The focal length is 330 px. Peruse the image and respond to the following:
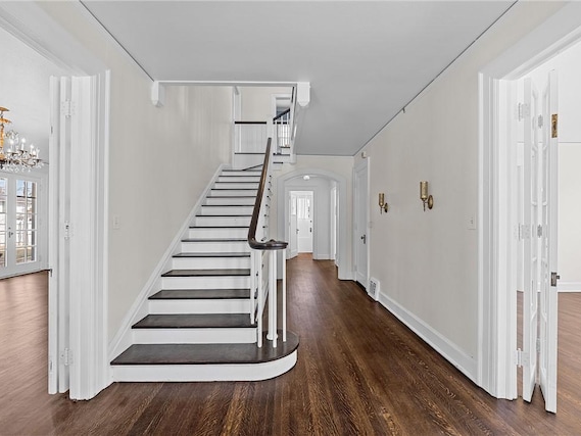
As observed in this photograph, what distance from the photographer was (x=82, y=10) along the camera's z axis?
2.05m

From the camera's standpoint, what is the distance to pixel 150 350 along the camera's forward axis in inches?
104

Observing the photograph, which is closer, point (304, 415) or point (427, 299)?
point (304, 415)

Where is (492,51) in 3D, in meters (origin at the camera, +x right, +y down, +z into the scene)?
(1.34, -1.10, 2.24)

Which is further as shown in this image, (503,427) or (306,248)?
(306,248)

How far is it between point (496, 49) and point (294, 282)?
494cm

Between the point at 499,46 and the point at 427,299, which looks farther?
the point at 427,299

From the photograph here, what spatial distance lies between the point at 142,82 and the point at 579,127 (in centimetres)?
579

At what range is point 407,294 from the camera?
3.83 meters

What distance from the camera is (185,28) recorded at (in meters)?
2.24

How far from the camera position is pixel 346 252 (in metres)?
6.59

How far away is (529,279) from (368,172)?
3468 millimetres

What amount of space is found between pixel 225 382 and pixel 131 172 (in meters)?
1.83

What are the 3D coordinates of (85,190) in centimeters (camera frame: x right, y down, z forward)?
(-137, -18, 221)

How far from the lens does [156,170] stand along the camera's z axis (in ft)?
10.9

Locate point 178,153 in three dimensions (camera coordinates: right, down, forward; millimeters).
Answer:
(-1335, -763, 3950)

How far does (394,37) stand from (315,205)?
8.16 m

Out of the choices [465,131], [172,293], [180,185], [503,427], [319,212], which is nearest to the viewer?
[503,427]

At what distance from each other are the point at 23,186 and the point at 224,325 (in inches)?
283

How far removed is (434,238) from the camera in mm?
3174

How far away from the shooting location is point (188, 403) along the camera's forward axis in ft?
7.13

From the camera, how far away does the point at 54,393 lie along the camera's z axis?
2.27 m

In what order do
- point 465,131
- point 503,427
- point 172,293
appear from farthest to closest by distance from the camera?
point 172,293 > point 465,131 > point 503,427
